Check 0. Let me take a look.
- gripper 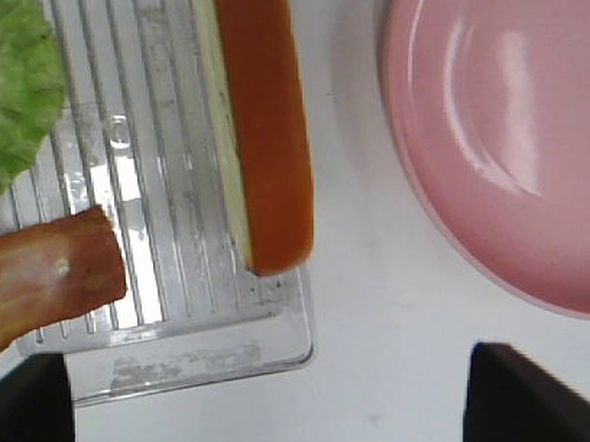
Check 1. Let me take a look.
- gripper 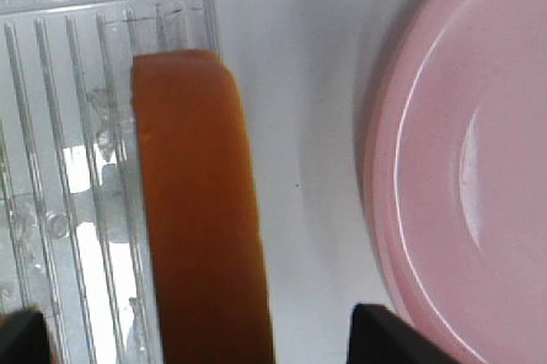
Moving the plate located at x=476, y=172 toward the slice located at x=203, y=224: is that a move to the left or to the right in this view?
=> Left.
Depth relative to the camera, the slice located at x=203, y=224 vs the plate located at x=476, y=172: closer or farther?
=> Closer.
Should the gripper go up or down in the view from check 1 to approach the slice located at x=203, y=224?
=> Up.
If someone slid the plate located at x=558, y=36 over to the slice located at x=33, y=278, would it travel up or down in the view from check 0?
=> Down.
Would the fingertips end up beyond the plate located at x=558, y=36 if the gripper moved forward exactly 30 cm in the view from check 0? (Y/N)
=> Y.
